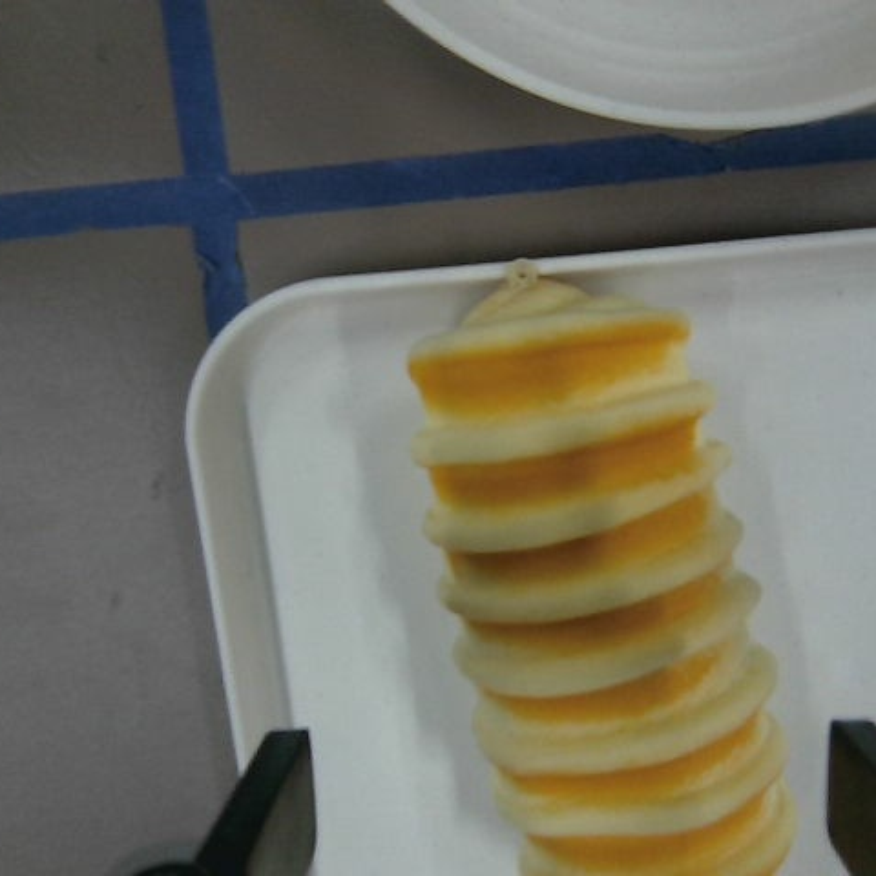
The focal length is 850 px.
> In the left-right direction, how far is the plate at x=730, y=64 from the fingers (meters)? Tell me briefly.
About 0.035 meters right.
> how far in front of the tool tip is the plate at x=730, y=64, along the approach
Answer in meters. Tell me briefly.
Roughly 0.028 meters.
> Up or down from the gripper's aim in the wrist cam: how far to the plate at x=730, y=64 (meters)? Tell me briefly.
Jog 0.133 meters up.
